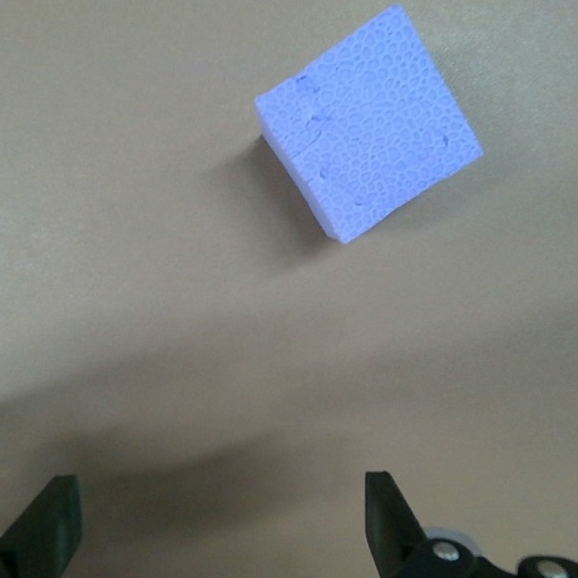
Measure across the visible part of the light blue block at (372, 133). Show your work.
Real size ≈ 5.6 cm
Edges: (322, 55), (413, 196)
Apparent size = √((413 - 322)² + (196 - 55)²) = 168 px
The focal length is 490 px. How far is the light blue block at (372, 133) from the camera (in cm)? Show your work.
Distance from the camera = focal length × real size / apparent size = 490 × 5.6 / 168 = 16.3 cm
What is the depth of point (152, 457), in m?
0.256
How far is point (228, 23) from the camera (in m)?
0.220
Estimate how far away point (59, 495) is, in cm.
13.4
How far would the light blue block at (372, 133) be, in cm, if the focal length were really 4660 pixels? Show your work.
Distance from the camera = focal length × real size / apparent size = 4660 × 5.6 / 168 = 155.3 cm
